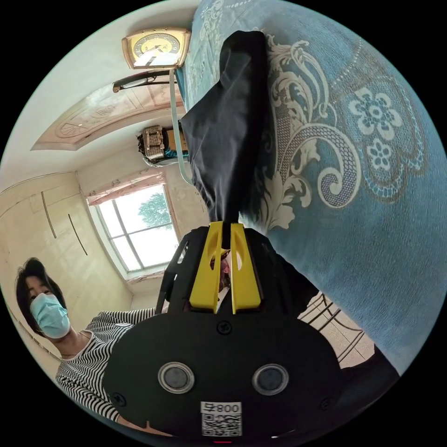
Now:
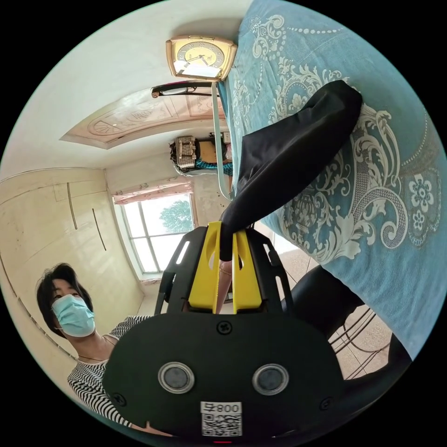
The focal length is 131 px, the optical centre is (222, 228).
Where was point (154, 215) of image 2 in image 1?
[131, 212]
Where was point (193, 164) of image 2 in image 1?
[161, 154]
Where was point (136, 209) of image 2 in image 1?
[111, 207]
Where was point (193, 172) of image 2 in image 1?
[162, 163]
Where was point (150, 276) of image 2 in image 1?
[135, 275]
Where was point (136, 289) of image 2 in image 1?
[123, 290]
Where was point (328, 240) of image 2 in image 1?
[260, 209]
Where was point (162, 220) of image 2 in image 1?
[142, 216]
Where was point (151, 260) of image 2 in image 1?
[133, 258]
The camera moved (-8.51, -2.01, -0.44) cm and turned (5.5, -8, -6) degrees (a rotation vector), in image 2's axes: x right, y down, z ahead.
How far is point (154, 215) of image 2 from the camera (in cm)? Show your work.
Match in image 1: (131, 212)
Lens distortion: too large to triangulate
Estimated depth ≈ 275.2 cm
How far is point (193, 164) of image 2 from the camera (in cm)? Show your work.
Match in image 1: (161, 154)
Lens distortion: too large to triangulate
Estimated depth ≈ 169.4 cm
